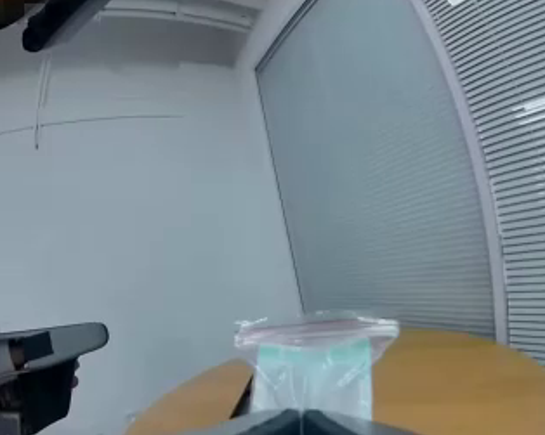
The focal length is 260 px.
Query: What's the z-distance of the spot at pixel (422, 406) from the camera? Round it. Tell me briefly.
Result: 0.4 metres or so.
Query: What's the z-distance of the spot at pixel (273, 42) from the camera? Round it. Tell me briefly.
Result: 1.6 metres or so.
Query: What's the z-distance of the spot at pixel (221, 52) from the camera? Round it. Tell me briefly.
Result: 2.0 metres or so.
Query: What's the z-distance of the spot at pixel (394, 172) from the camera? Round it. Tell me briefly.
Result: 0.9 metres or so.
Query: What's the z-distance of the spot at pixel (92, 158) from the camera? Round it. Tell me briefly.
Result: 1.5 metres or so.
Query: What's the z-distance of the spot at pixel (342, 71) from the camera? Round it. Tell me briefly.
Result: 1.1 metres or so.
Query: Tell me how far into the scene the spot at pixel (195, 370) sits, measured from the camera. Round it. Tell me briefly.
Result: Around 1.3 metres.
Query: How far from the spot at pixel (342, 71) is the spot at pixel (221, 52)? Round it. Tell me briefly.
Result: approx 1.3 metres
